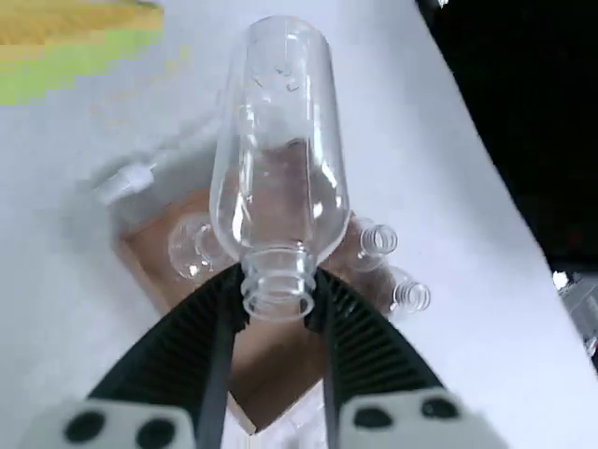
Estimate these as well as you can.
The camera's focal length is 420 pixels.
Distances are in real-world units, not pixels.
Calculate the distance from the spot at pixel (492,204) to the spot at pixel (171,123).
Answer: Around 322 millimeters, point to point.
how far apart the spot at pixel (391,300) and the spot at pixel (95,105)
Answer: That's roughly 250 millimeters.
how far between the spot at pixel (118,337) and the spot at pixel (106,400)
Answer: I'd say 236 millimeters.
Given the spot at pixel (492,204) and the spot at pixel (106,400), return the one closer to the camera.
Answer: That's the spot at pixel (106,400).
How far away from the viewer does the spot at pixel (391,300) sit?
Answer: Roughly 278 millimeters from the viewpoint.
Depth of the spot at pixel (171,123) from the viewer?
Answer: Its depth is about 324 millimeters.
